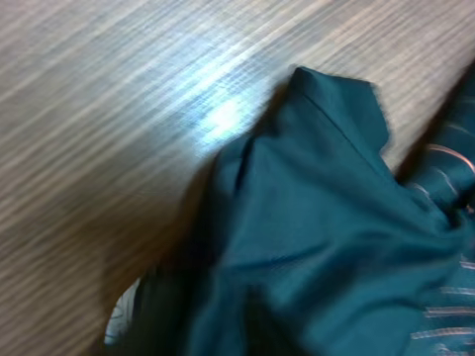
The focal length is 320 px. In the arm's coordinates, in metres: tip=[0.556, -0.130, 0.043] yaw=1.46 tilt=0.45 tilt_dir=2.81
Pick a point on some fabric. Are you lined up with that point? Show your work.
Fabric: pixel (340, 262)
Where the gripper would land: (197, 261)
Offset right in the picture ~ 0.061 m
Offset up in the picture ~ -0.001 m
Picture right, in the arm's axes = (cos(yaw), sin(yaw)) = (cos(1.46), sin(1.46)) = (0.111, 0.994)
Picture up, in the arm's axes = (-sin(yaw), cos(yaw)) = (-0.994, 0.111)
Move = offset right * picture right + offset up * picture up = 0.061 * (0.111, 0.994) + (-0.001) * (-0.994, 0.111) = (0.008, 0.061) m
Goal = tip + move = (0.556, -0.130) + (0.008, 0.061) = (0.564, -0.069) m
Distance to move = sqrt(0.008**2 + 0.061**2) = 0.062 m
Lined up (within 0.02 m)? 0.062 >= 0.02, so no
